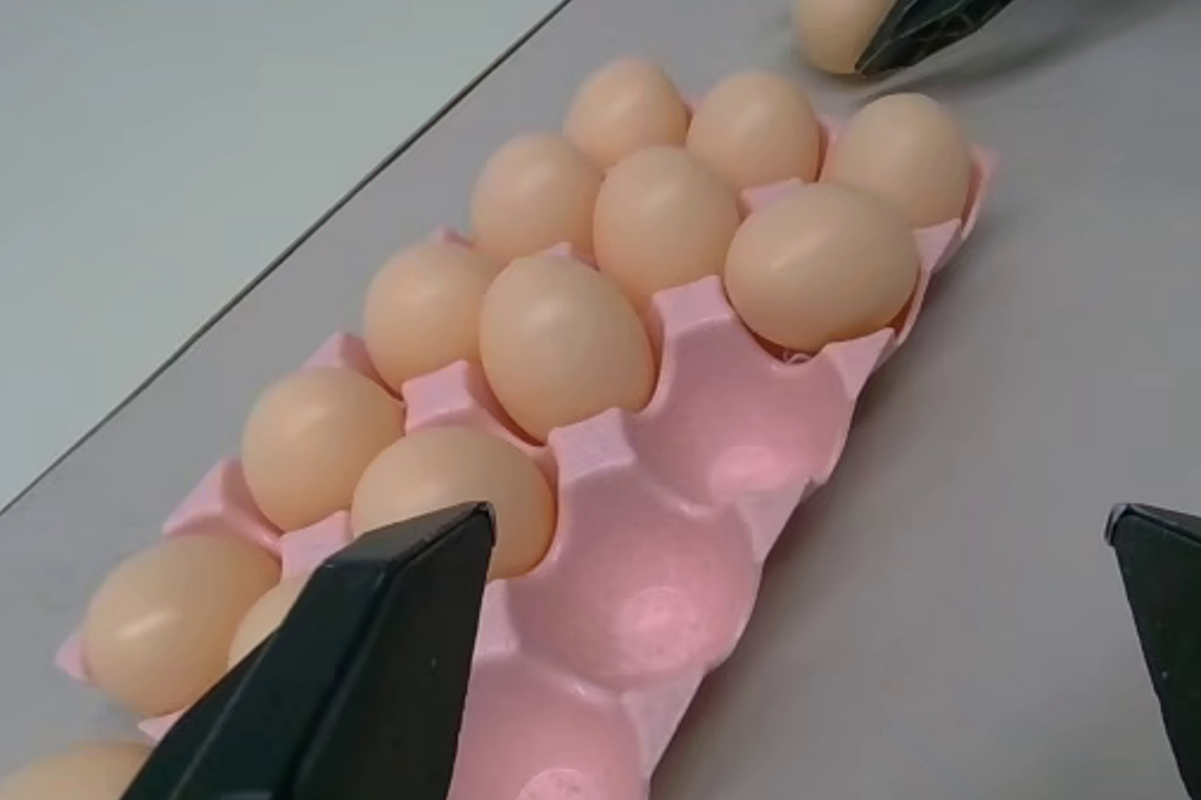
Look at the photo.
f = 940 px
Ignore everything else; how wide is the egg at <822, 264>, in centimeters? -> 4.4 centimeters.
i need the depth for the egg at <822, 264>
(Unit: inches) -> 8.0 inches.
